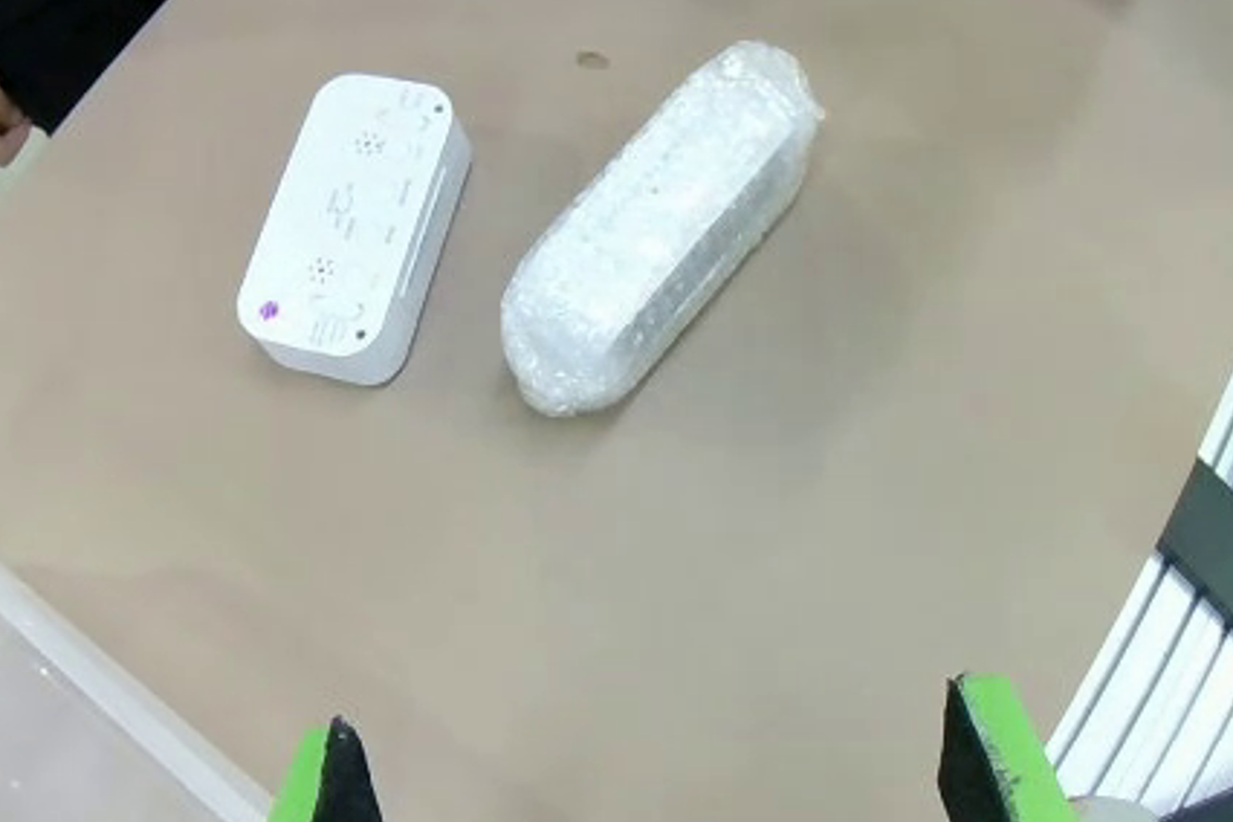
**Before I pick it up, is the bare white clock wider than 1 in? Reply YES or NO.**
YES

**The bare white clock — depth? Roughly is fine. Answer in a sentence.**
It's 18 in away.

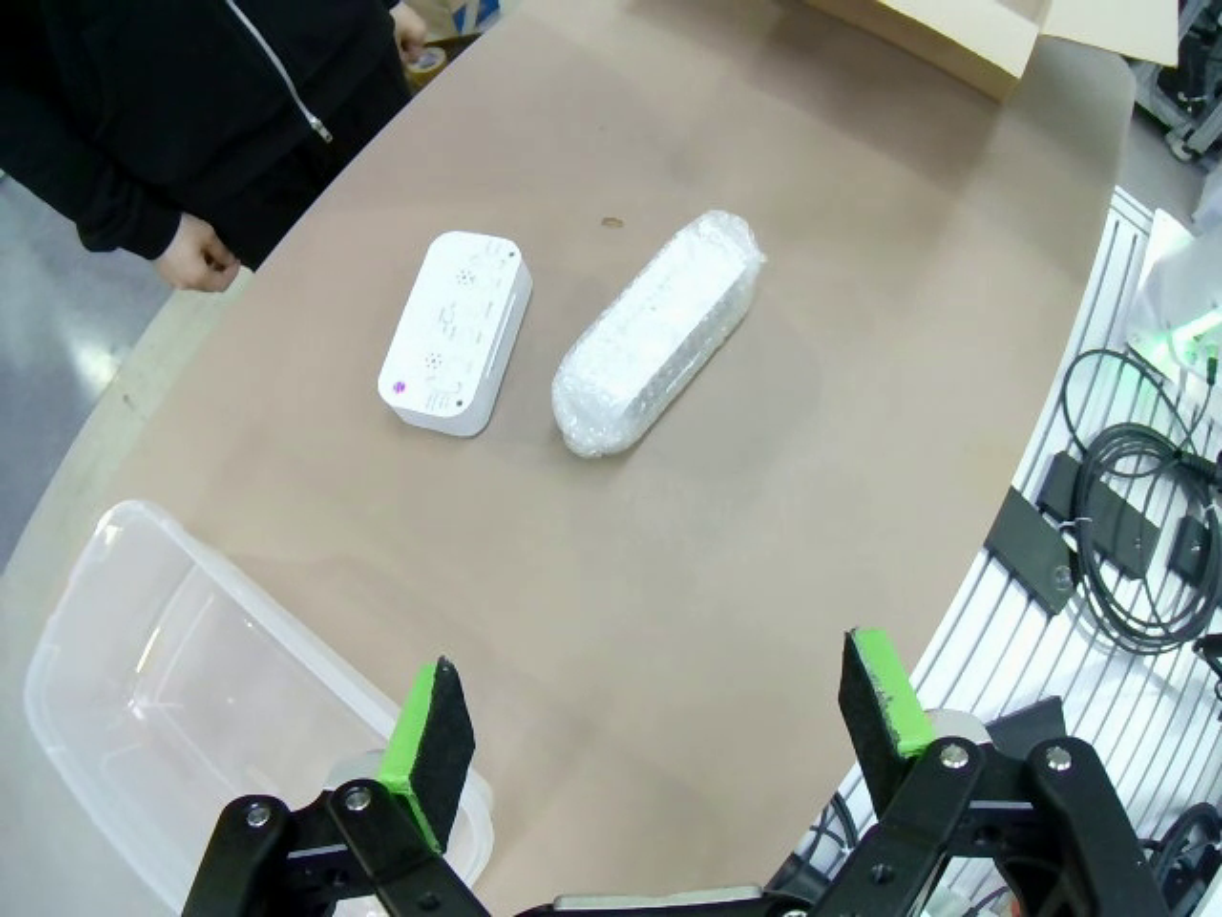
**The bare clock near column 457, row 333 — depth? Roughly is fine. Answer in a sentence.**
It's 18 in away.

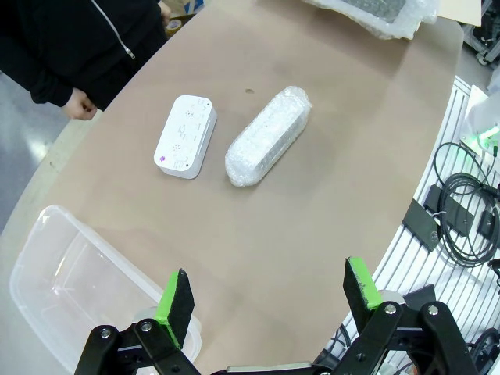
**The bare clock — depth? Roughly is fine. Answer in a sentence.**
It's 18 in away.

